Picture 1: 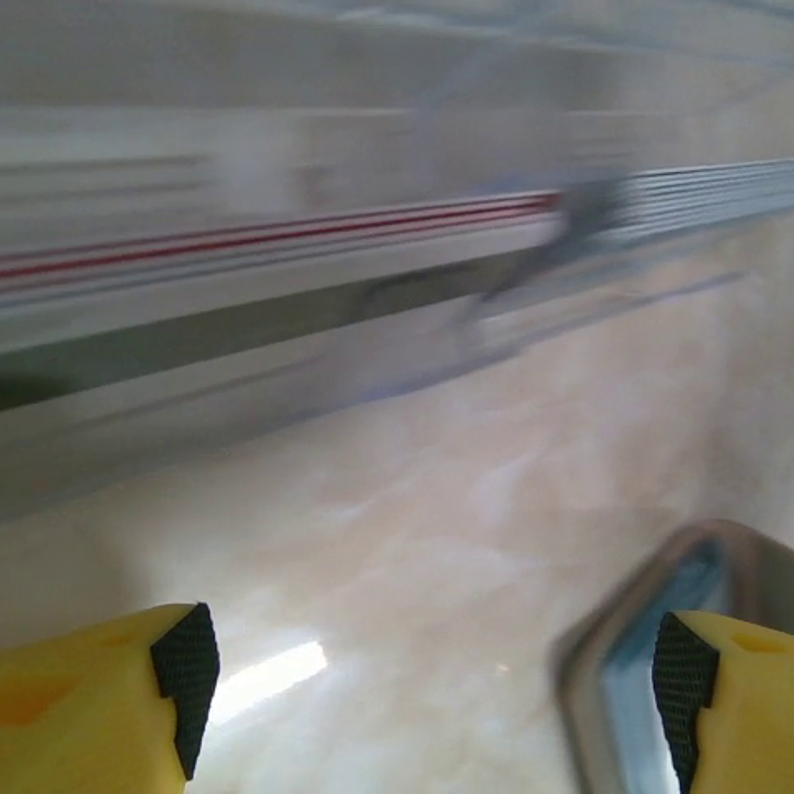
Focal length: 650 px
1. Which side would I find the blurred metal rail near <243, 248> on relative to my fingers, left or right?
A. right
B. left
B
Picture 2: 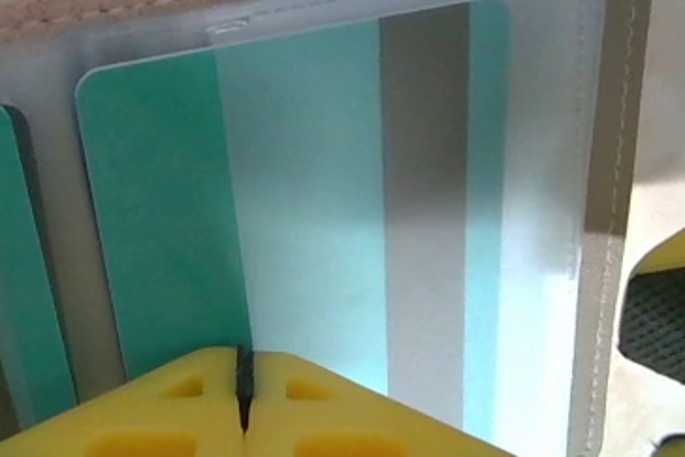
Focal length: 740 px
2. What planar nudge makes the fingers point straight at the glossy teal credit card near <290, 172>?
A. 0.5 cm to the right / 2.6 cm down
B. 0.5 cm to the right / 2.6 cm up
B
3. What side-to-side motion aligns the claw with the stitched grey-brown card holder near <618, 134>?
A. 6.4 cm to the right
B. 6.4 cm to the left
A
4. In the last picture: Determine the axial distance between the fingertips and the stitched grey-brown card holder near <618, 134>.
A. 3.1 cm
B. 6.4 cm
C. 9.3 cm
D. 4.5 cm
D
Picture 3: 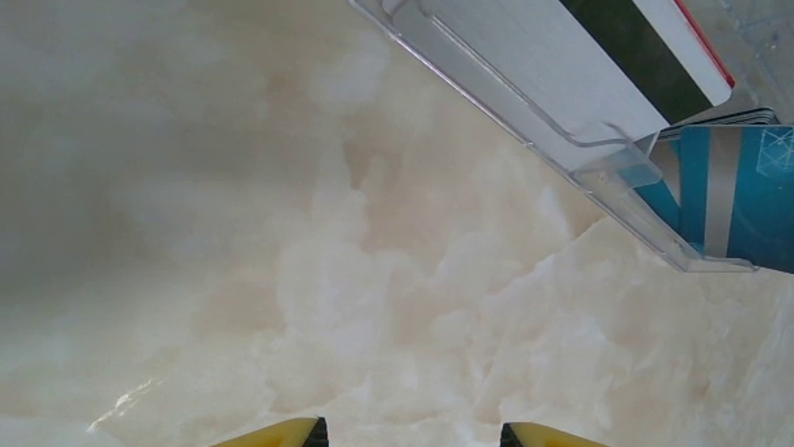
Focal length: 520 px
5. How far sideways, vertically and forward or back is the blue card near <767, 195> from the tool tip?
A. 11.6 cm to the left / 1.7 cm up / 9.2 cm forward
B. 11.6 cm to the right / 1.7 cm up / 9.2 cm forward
B
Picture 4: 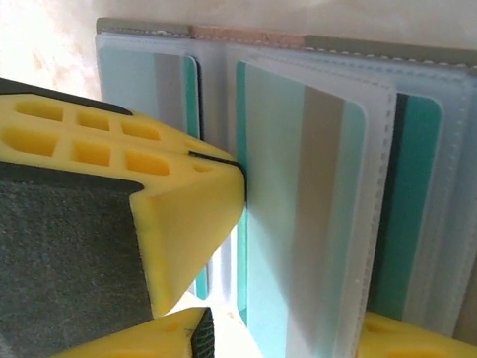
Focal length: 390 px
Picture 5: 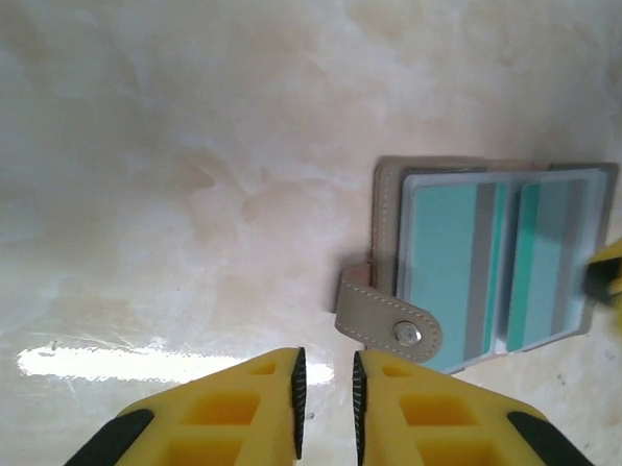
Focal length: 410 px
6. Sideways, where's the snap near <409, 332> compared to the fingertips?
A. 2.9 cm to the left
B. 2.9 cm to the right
B
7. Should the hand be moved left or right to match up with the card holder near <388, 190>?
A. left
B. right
B
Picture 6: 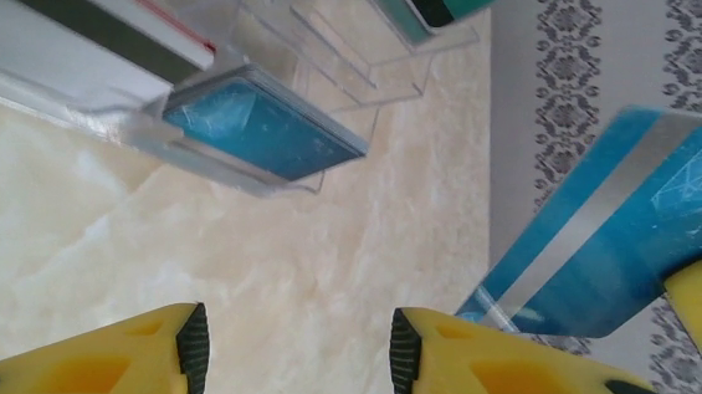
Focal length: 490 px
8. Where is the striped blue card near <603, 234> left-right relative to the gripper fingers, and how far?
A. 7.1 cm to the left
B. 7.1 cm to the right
B
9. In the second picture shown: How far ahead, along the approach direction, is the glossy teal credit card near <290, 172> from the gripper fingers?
1.0 cm.
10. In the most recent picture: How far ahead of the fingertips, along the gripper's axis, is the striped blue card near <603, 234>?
2.4 cm.
